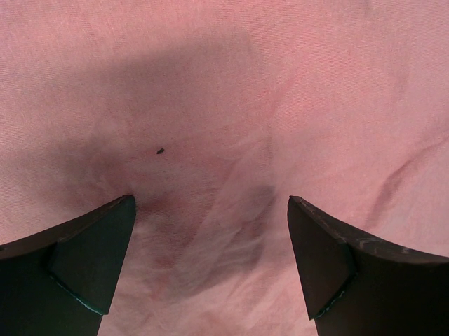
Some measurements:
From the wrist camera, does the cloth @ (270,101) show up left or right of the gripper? right
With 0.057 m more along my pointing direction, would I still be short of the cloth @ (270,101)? no
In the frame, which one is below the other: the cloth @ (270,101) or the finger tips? the finger tips
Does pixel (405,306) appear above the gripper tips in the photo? no
